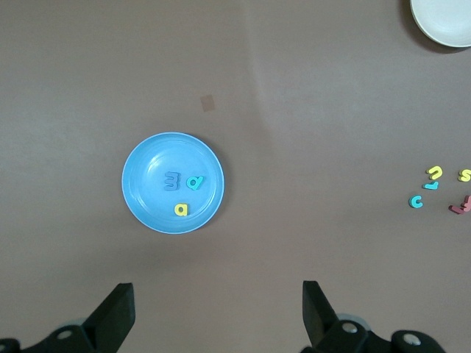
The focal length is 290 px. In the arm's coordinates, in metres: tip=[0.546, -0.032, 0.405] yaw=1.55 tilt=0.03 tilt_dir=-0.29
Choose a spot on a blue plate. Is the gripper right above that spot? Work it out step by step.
Blue plate: pixel (172, 173)
Spot straight below the gripper: (234, 186)
Offset right in the picture ≈ -0.123 m
Offset up in the picture ≈ 0.029 m
Picture right, in the arm's axes = (cos(yaw), sin(yaw)) = (cos(1.55), sin(1.55)) = (0.021, 1.000)
Picture up, in the arm's axes = (-sin(yaw), cos(yaw)) = (-1.000, 0.021)
Move = offset right · picture right + offset up · picture up = -0.123 · (0.021, 1.000) + 0.029 · (-1.000, 0.021) = (-0.032, -0.122) m
Goal = tip + move = (0.546, -0.032) + (-0.032, -0.122) = (0.514, -0.154) m
Length of the move = √((-0.032)² + (-0.122)²) = 0.126 m
Lined up (within 0.02 m)? 0.126 ≥ 0.02, so no
